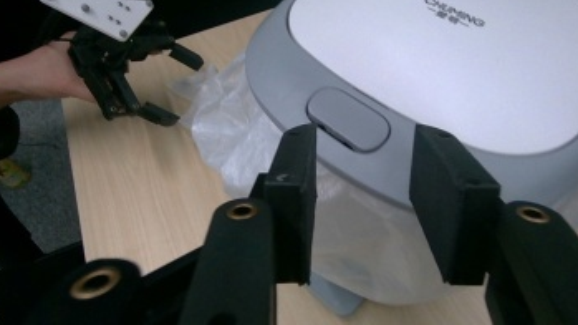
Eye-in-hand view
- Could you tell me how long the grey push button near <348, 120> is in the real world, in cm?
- 4.0 cm
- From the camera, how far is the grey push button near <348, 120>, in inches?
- 6.5 in
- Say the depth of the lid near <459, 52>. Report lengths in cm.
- 18.6 cm
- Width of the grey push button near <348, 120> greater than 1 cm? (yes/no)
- yes
